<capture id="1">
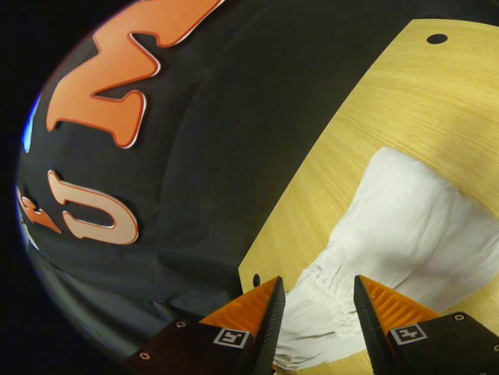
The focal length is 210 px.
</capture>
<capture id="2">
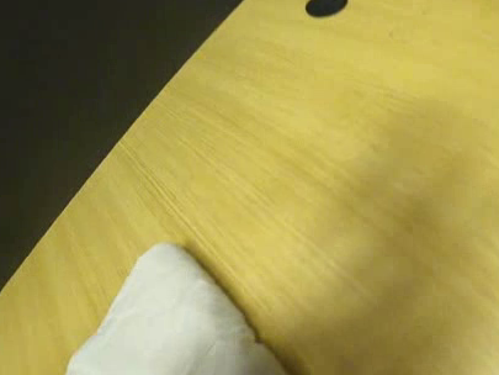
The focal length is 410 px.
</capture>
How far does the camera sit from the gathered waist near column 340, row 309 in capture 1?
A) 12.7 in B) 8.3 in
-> B
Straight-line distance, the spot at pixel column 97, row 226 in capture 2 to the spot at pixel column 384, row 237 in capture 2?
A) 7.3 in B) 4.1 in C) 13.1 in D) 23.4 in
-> C
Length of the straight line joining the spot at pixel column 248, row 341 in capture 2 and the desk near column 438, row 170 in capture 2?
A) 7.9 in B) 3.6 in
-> A
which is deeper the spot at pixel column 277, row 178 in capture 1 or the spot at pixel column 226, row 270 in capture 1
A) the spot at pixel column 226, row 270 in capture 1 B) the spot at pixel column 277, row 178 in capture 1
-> A
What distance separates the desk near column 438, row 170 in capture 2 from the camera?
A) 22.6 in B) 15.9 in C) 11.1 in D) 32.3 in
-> C
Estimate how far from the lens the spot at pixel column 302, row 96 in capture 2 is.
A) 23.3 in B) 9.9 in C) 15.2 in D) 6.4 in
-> C
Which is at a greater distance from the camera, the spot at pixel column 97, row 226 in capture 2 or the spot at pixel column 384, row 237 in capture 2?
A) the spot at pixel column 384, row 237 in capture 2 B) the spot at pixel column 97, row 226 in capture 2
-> B
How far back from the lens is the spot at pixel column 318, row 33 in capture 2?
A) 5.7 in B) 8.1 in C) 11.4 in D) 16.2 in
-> D
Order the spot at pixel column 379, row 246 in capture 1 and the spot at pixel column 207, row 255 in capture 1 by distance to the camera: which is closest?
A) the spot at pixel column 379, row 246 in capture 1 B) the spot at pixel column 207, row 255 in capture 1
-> A
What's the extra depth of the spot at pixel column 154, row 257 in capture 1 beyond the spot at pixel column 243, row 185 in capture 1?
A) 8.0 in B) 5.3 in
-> B
